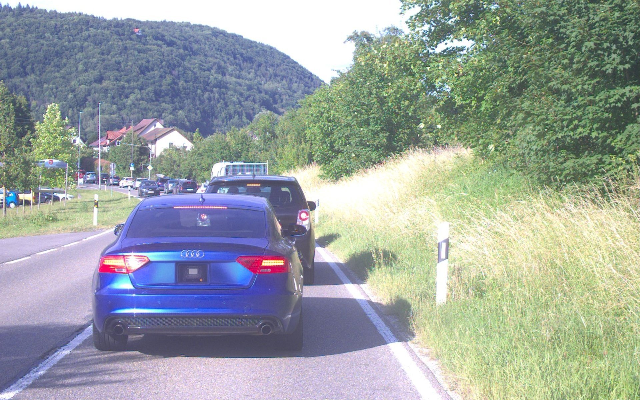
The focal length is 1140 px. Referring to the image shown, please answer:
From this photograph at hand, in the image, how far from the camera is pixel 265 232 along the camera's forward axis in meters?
9.34

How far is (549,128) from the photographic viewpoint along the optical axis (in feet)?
72.7

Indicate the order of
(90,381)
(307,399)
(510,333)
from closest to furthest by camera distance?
(307,399) < (90,381) < (510,333)

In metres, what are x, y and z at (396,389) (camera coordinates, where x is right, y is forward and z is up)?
(0.58, 8.37, -1.41)

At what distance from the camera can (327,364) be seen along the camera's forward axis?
9475mm

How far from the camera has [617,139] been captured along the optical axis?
21367mm

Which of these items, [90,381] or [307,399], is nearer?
[307,399]

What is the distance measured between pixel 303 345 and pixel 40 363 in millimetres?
2201

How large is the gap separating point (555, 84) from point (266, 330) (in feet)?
52.9

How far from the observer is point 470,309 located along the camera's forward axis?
12.0m

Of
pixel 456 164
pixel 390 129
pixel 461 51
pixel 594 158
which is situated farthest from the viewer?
pixel 390 129

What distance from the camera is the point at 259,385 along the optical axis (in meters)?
8.54

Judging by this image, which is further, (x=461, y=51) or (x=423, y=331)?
(x=461, y=51)

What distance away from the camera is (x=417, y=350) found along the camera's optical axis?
34.3ft

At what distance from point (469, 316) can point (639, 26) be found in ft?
30.7

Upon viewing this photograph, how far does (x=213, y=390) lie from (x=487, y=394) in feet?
6.54

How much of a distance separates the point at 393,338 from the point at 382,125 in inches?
1957

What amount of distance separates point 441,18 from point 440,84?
1764 millimetres

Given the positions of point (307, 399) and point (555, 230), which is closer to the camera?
point (307, 399)

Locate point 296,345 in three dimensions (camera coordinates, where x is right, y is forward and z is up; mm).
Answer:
(-186, 9790, -1276)

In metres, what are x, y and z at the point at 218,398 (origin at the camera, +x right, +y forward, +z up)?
(-0.69, 7.90, -1.39)

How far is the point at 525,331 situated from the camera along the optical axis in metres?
9.31

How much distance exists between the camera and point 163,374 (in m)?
8.89
